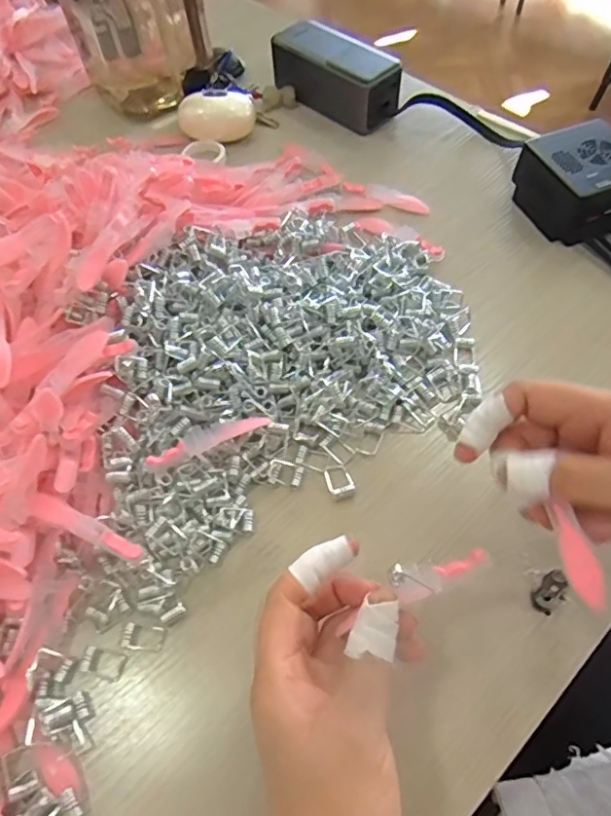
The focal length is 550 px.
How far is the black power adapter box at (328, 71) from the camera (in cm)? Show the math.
Edge pixels: (270, 42), (398, 105)
True span ≈ 14.0 cm
Span in the image = √((398 − 270)² + (105 − 42)²) = 143 px
Distance = focal length × true span ÷ span in the image = 550 × 14.0 ÷ 143 = 53.8 cm
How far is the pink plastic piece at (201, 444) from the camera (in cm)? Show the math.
Edge pixels: (150, 467), (266, 417)
True span ≈ 7.8 cm
Span in the image = √((266 − 150)² + (467 − 417)²) = 126 px
Distance = focal length × true span ÷ span in the image = 550 × 7.8 ÷ 126 = 34.0 cm
